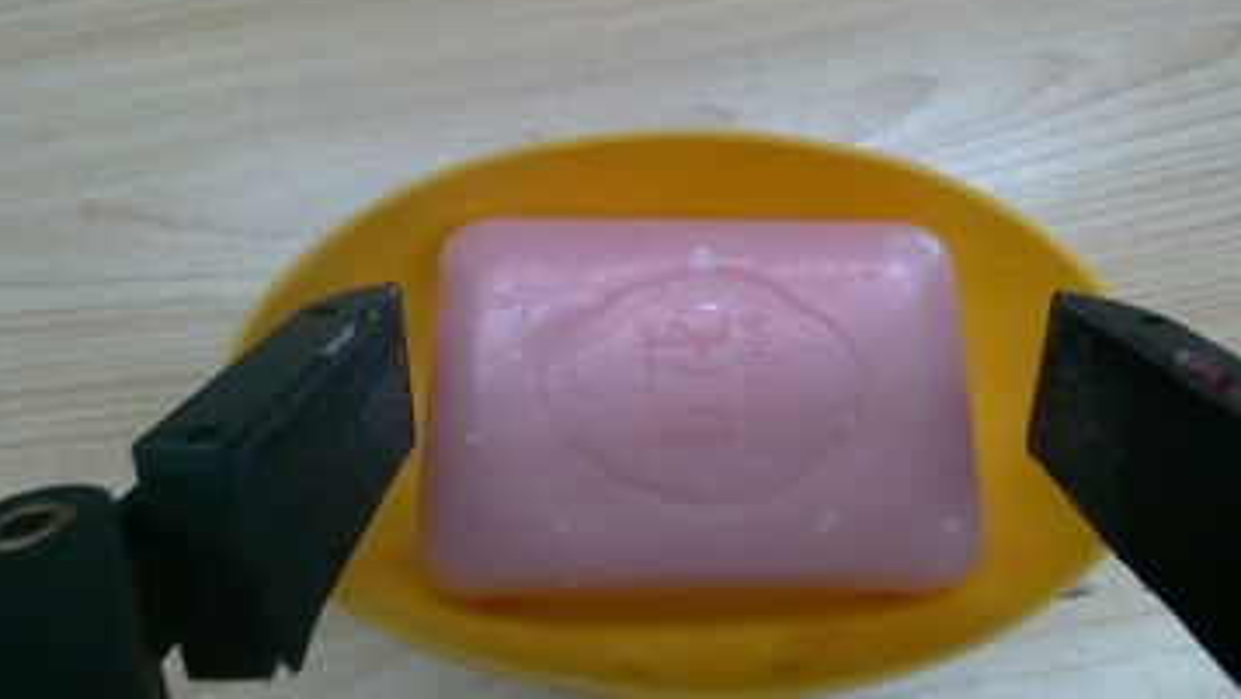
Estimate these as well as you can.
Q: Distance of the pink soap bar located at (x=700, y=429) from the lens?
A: 10.0cm
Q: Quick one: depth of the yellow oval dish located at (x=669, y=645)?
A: 10.0cm
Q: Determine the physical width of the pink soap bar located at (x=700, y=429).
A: 5.0cm
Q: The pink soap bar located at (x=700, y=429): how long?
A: 7.4cm
